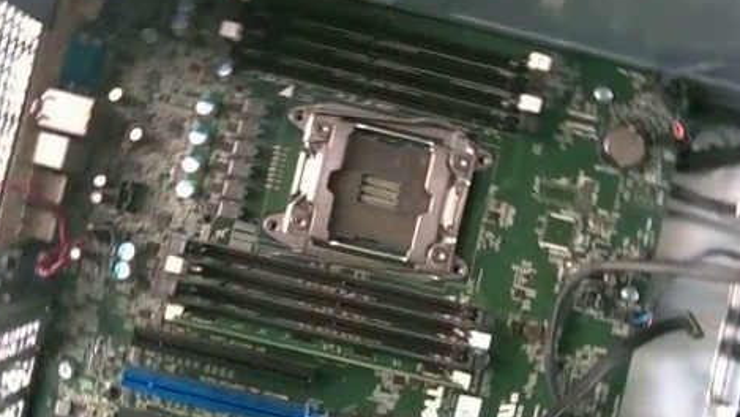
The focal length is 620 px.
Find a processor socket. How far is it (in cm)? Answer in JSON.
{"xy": [379, 191], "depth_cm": 31.1}
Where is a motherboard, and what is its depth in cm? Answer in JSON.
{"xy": [341, 196], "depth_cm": 30.9}
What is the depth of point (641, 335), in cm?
29.5
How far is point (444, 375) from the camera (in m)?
0.297
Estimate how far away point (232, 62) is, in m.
0.311
